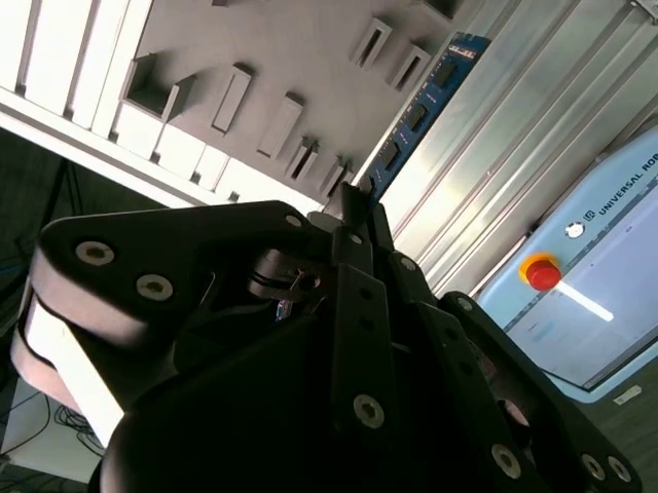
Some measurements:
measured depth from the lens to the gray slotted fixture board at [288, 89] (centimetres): 33.6
